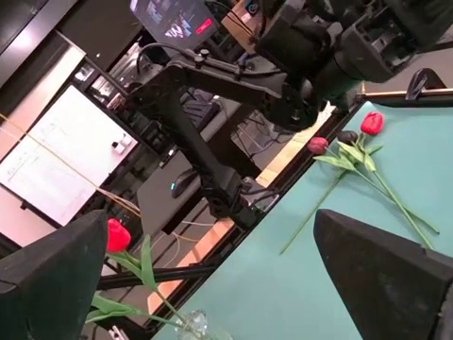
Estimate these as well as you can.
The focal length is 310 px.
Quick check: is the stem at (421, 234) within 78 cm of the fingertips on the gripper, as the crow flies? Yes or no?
Yes

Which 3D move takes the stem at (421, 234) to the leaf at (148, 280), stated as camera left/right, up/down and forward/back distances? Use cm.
left by 36.2; down by 6.7; forward by 2.3

